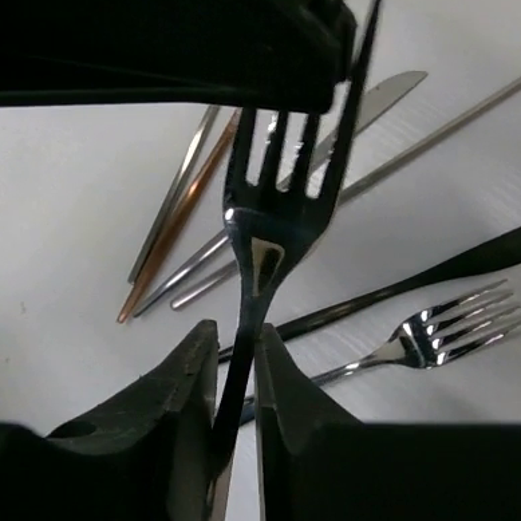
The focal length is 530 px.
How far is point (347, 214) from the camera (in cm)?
27.7
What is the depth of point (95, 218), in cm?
35.7
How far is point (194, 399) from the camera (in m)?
0.096
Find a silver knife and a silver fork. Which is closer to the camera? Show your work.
Silver knife: pixel (382, 95), depth: about 27.6 cm
Silver fork: pixel (462, 326), depth: about 24.3 cm
Comparison: 24.3 < 27.6
Closer to the camera: silver fork
